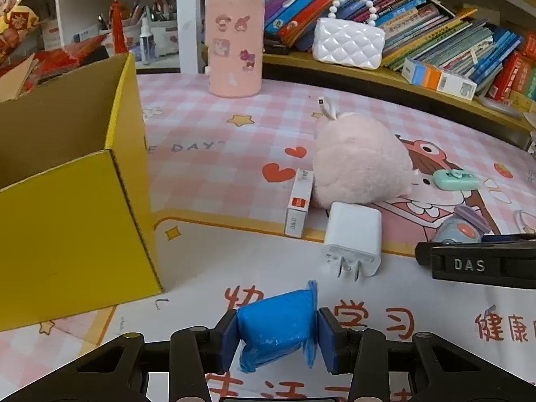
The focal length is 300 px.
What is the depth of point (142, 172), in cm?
22.5
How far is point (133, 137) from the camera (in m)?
0.19
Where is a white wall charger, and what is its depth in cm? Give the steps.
Position in the image: (352, 239)
Edges: (325, 237), (381, 246)
Size in the image = √((381 − 325)² + (246 − 237)²) = 57 px
Actual size ≈ 4.2 cm
Depth = focal length × actual size ÷ size in the image = 300 × 4.2 ÷ 57 = 22.1 cm
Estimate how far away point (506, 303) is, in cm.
21.3
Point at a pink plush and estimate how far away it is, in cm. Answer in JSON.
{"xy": [361, 164], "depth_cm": 21.3}
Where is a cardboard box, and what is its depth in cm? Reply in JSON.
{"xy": [302, 188], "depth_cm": 23.9}
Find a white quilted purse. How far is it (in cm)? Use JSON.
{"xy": [347, 42], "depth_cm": 43.5}
